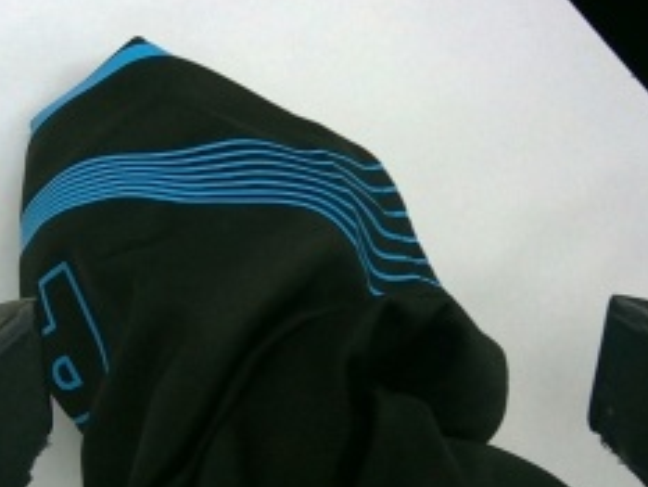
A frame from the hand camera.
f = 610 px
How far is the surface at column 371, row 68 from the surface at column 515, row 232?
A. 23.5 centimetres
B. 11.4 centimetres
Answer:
B
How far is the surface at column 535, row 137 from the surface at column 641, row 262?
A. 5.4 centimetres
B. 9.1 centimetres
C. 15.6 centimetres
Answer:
B
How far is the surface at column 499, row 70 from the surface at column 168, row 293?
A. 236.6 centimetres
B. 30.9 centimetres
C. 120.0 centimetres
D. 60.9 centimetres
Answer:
B
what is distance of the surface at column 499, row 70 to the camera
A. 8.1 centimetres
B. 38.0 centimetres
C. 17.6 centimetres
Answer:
B
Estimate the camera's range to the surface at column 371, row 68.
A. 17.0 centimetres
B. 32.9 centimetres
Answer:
B
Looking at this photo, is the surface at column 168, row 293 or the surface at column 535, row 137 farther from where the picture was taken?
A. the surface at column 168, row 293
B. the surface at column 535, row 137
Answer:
B
